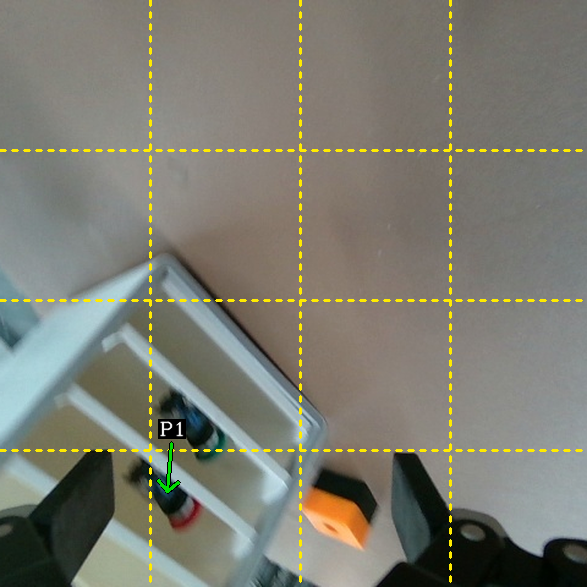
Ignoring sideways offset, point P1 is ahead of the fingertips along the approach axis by 276mm.
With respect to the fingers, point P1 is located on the left.
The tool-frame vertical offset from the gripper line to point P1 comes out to 148mm down.
